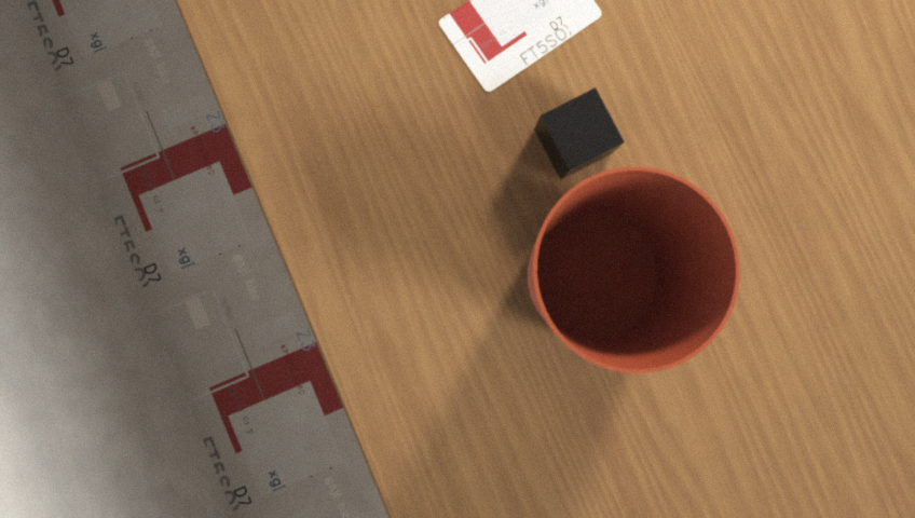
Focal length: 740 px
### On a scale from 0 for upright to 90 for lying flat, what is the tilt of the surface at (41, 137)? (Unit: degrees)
0°

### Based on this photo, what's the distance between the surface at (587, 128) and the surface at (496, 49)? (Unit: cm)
8.2 centimeters

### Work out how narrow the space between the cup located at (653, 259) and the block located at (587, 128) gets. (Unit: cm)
1.9 centimeters

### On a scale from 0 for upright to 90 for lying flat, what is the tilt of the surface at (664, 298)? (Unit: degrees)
4°

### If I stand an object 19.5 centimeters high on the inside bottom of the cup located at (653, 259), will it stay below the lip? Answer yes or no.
no

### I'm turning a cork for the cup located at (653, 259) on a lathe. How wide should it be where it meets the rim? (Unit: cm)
9.0 centimeters

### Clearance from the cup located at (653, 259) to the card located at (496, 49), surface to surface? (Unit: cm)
8.8 centimeters

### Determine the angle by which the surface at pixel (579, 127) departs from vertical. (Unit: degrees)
90°

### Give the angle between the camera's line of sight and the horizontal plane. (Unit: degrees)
87°

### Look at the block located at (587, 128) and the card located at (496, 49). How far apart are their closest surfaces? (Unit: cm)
3.4 centimeters

